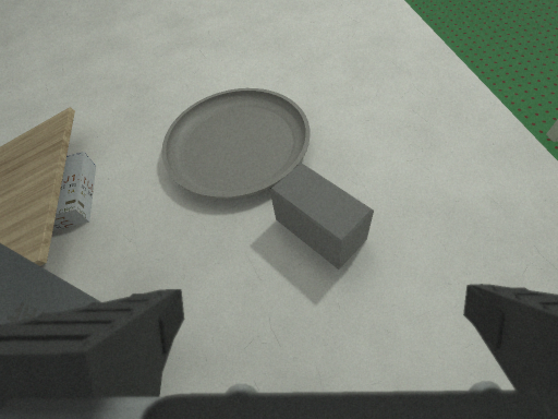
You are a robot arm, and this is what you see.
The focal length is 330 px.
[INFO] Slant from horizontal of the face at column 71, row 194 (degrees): 1°
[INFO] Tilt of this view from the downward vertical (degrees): 34°
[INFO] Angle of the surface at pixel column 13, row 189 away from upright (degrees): 74°
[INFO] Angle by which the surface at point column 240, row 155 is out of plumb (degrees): 90°
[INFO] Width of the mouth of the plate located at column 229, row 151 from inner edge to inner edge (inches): 5.1 in
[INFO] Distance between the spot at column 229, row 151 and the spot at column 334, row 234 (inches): 5.8 in
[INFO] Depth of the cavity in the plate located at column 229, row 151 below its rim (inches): 0.4 in
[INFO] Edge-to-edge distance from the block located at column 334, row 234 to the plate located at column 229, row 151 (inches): 0.7 in
